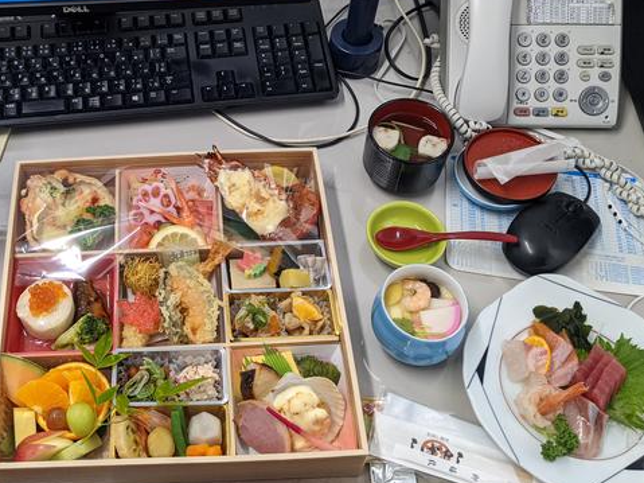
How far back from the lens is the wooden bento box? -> 89.9 centimeters
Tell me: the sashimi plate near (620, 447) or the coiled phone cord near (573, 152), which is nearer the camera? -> the sashimi plate
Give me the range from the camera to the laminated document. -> 95.5 centimeters
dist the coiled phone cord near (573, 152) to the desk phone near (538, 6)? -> 14.8 centimeters
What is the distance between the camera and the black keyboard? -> 105.3 centimeters
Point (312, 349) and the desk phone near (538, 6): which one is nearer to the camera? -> point (312, 349)
